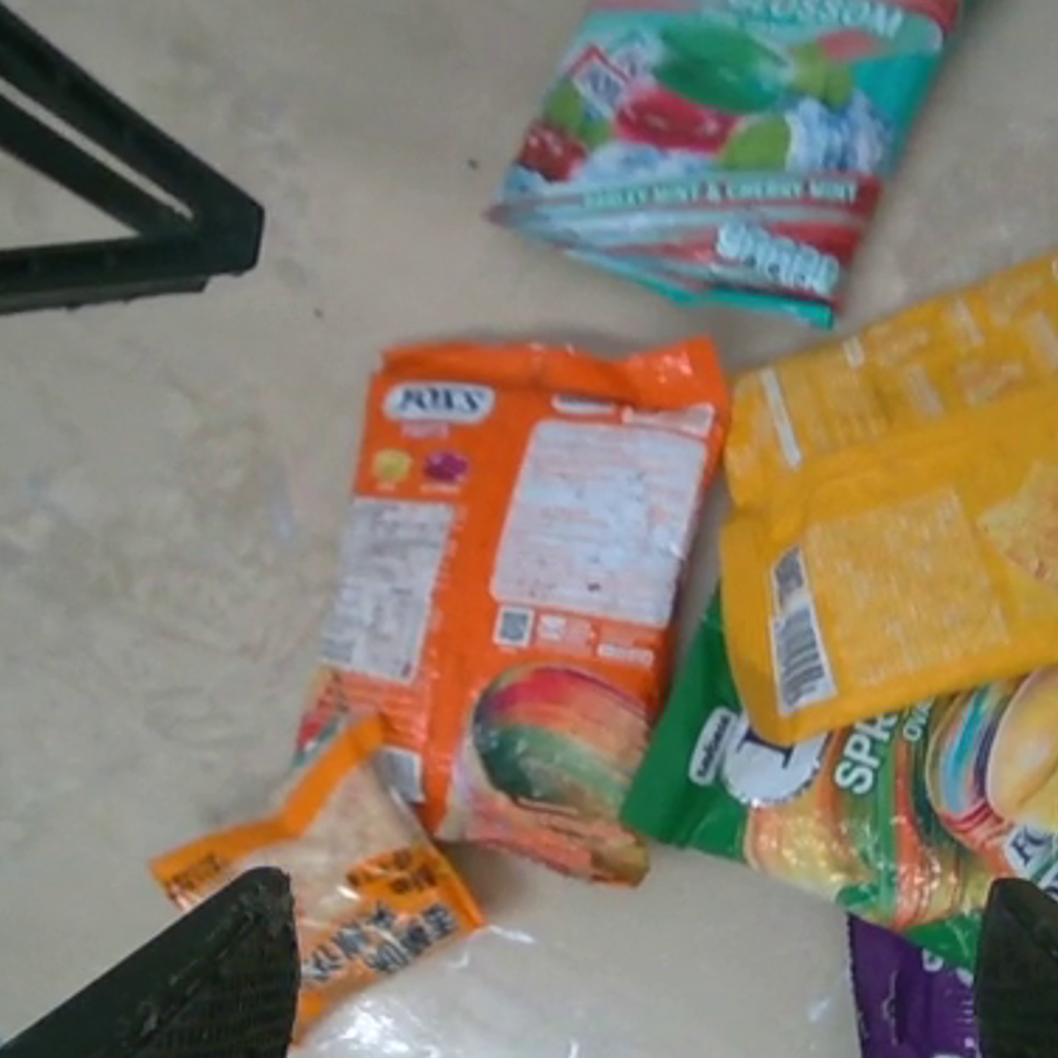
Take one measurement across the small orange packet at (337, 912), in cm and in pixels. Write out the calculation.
Real size ≈ 6.4 cm
Edge pixels: (272, 808), (378, 978)
Apparent size = √((378 − 272)² + (978 − 808)²) = 200 px
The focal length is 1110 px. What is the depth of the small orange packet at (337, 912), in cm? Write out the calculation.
Distance = focal length × real size / apparent size = 1110 × 6.4 / 200 = 35.5 cm
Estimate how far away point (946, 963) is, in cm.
29.8
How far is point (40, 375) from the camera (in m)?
0.464
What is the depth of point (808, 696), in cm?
29.1
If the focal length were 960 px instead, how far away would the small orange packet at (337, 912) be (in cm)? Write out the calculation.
Distance = focal length × real size / apparent size = 960 × 6.4 / 200 = 30.7 cm
